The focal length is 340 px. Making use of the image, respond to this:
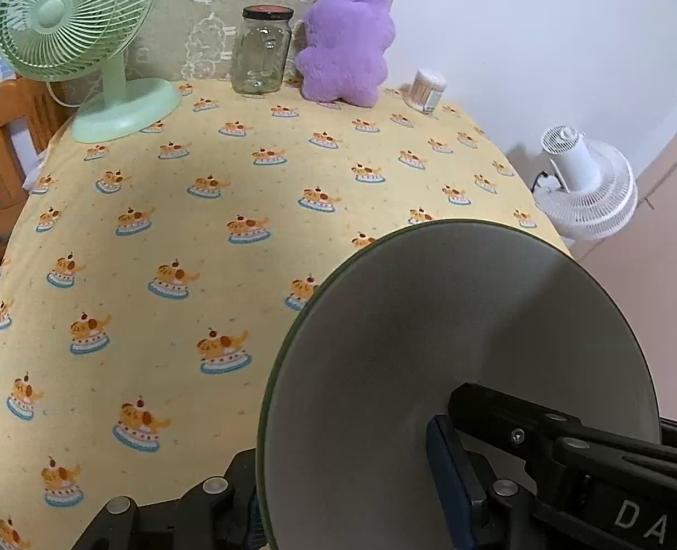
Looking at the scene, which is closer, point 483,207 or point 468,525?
point 468,525

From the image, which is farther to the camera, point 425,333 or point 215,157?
point 215,157

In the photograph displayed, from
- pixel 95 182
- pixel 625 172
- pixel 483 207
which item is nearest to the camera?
pixel 95 182

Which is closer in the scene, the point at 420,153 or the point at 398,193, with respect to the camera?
the point at 398,193

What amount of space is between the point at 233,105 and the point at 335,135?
0.156 meters

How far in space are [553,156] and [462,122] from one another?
0.227 m

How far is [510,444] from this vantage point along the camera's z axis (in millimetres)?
84

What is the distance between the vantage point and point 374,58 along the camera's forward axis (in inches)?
17.14

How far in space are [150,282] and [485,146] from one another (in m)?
0.545

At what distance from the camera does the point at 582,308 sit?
0.096 m

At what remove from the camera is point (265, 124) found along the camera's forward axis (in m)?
0.410

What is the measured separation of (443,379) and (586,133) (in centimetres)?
101.4

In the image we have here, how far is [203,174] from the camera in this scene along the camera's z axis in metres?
0.334

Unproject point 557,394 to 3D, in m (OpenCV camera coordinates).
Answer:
(0.082, 0.042, 0.102)

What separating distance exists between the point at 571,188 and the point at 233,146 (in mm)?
712

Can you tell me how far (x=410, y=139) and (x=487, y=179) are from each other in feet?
0.417

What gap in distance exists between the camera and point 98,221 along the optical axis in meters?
0.273

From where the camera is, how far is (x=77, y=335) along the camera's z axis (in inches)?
8.16

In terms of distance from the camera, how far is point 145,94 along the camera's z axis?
1.272 ft

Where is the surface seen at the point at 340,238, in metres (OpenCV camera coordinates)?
(0.002, -0.034, 0.317)

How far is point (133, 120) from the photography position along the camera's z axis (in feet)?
1.181

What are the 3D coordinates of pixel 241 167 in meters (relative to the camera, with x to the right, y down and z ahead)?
(-0.105, -0.119, 0.350)

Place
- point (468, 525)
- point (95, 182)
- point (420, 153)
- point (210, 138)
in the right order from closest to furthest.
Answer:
1. point (468, 525)
2. point (95, 182)
3. point (210, 138)
4. point (420, 153)
